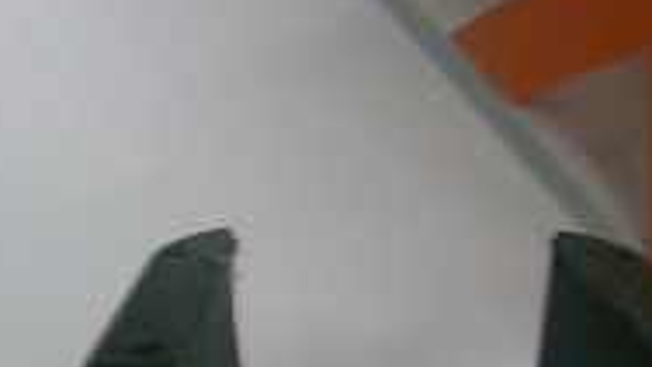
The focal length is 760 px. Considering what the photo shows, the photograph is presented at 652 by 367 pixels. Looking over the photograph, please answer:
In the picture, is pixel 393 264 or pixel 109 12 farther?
pixel 109 12

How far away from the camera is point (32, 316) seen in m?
0.191

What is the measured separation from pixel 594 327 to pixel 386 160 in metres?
0.157

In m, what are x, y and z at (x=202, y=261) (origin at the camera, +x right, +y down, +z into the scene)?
(-0.016, 0.010, 0.098)

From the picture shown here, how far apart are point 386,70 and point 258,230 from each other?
8.8cm

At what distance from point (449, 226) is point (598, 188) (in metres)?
0.048

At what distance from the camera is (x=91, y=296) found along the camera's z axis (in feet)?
0.649

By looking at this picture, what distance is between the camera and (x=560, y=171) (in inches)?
9.45

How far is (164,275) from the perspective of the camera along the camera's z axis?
94mm

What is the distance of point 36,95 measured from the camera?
9.69 inches

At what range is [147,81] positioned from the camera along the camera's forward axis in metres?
0.257

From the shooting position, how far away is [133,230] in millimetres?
214

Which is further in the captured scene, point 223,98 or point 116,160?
point 223,98

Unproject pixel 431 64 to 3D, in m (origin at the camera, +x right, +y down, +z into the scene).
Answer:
(0.039, -0.043, 0.282)

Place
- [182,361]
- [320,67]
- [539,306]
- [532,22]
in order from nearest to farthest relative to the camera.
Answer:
[182,361], [539,306], [532,22], [320,67]

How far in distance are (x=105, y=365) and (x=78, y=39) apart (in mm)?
215

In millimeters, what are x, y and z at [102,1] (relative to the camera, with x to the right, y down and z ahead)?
(-82, -66, 283)

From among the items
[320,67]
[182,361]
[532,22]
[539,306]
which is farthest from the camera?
[320,67]

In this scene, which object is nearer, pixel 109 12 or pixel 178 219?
pixel 178 219

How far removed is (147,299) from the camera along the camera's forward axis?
0.286 feet

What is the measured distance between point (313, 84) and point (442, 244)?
7.7 cm

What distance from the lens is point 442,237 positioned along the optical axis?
227 millimetres

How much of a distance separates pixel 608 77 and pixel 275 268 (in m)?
0.143
